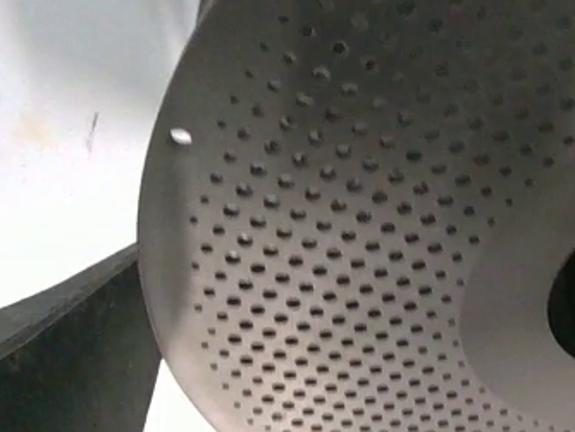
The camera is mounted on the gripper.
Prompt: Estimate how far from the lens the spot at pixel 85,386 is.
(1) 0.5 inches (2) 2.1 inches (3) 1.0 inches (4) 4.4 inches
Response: 4

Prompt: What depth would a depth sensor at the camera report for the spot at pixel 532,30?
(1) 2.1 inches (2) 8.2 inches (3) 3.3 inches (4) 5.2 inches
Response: 3

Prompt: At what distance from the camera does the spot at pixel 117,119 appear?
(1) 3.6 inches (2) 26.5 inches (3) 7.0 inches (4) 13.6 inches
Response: 3

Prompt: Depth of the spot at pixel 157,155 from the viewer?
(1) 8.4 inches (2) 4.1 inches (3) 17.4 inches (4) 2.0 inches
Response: 2

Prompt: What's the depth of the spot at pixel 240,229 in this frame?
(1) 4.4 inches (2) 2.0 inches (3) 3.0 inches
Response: 1

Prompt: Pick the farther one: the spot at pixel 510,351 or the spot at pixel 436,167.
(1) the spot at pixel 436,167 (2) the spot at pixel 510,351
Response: 2

